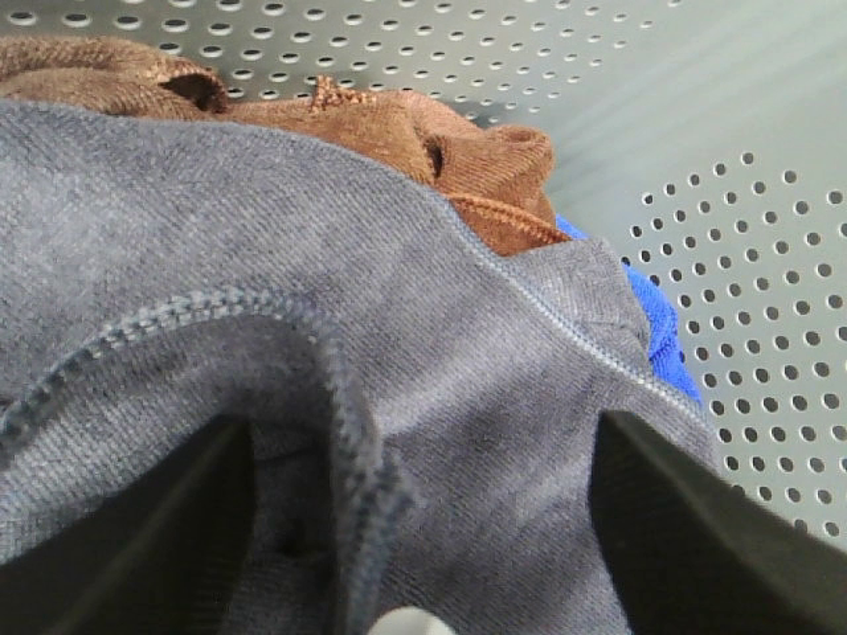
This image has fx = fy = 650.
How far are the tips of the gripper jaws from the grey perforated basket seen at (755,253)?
It's 16.0cm.
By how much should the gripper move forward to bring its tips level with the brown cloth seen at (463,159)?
That'd be 9.7cm.
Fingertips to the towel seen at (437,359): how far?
The fingertips are 6.2cm from the towel.
